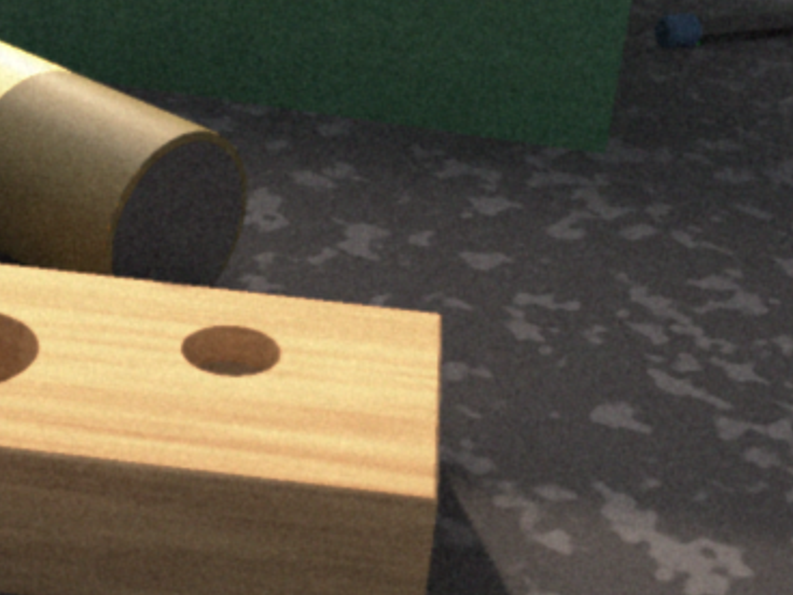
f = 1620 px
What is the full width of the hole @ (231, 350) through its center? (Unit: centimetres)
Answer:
1.4
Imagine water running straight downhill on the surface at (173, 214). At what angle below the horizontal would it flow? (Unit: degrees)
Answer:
90
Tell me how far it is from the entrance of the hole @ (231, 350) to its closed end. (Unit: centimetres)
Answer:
0.6
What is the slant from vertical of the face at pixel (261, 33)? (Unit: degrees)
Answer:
0
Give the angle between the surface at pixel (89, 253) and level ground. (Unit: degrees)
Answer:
89
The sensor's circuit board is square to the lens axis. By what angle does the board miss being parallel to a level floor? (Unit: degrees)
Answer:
62
